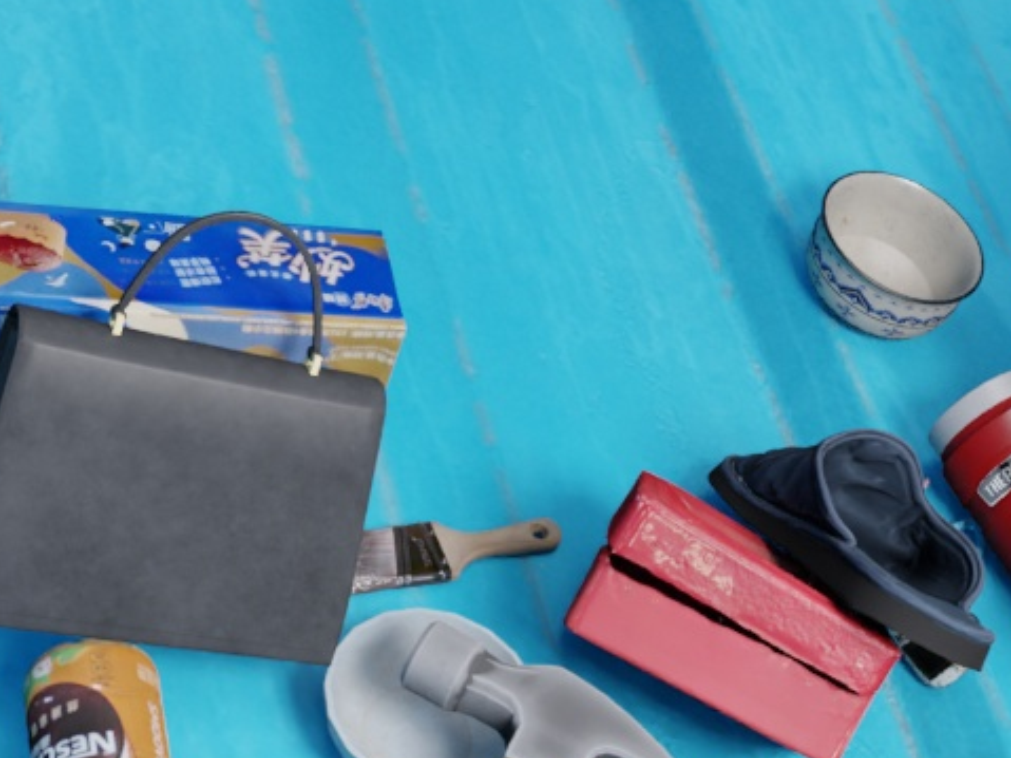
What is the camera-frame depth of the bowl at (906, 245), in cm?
126.4
